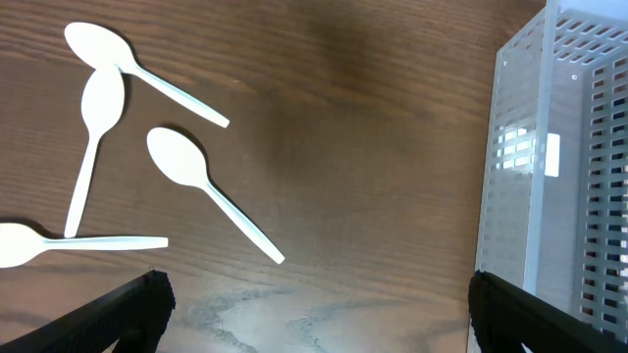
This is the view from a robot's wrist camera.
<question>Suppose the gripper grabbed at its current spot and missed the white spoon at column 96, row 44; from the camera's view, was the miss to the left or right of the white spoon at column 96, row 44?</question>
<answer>right</answer>
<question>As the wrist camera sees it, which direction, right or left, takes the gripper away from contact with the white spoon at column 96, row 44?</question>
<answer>right</answer>
